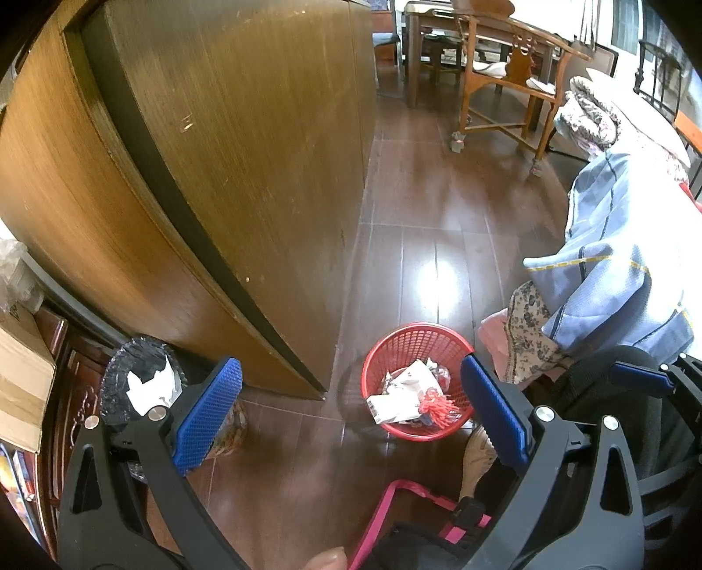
### What's the camera depth reading for pixel (172, 257)? Answer in inches. Just the number.
5.3

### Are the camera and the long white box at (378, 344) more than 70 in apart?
not visible

### For pixel (494, 332) and the dark wooden floor at (438, 219), which is farther from the camera?
dark wooden floor at (438, 219)

### Give the pixel coordinates of a red basket.
(417, 346)

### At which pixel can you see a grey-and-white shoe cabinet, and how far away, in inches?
no grey-and-white shoe cabinet in this image

### how far is it pixel (242, 198) to the big wooden cabinet at (241, 153)
Answer in inches. Just the number.
1.2

### Tell me the distance from the viewpoint to pixel (192, 80). Answer in inches. Just the number.
3.5

